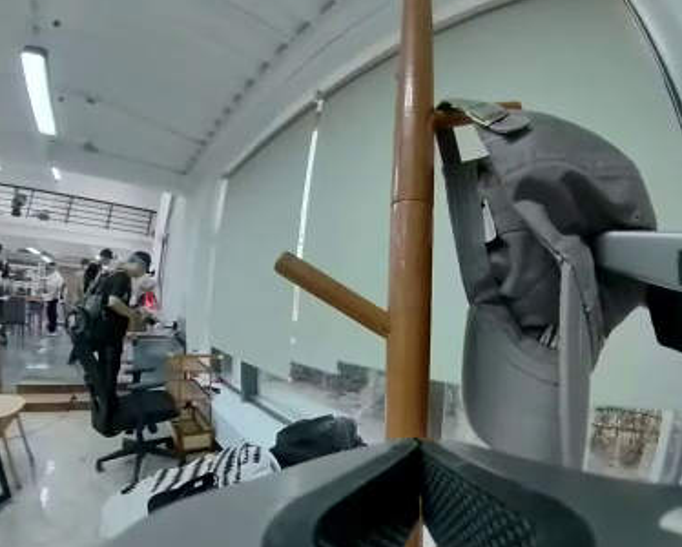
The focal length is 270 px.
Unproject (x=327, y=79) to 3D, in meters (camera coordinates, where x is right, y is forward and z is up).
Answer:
(-0.137, 1.638, 1.246)

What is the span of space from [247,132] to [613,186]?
2.85 metres

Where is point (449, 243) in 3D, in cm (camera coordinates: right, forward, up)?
(37.1, 90.5, 11.1)

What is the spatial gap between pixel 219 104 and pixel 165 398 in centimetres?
250.9

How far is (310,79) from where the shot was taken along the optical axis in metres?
1.71

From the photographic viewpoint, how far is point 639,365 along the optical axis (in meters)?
0.41

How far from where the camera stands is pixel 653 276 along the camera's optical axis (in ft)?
0.27

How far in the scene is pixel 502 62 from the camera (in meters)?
0.84

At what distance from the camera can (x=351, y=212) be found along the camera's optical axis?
4.428 feet

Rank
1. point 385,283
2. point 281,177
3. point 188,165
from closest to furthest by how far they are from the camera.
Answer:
1. point 385,283
2. point 281,177
3. point 188,165

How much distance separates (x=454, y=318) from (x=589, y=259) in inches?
31.31

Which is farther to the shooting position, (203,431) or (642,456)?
(203,431)

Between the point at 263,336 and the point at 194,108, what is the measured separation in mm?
2256

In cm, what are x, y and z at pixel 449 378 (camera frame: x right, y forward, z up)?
(35.5, 82.7, -35.3)

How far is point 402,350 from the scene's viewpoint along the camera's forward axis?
0.563 ft

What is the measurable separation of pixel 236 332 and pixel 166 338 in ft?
3.69

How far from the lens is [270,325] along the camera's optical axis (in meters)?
1.84

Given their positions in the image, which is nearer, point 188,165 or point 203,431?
point 203,431

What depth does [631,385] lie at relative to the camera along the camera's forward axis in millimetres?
408

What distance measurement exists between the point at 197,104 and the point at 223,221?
1166mm

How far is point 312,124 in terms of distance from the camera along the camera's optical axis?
181.8 cm

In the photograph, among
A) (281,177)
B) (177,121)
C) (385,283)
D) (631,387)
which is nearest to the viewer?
(631,387)

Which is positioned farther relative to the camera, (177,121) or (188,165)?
(188,165)
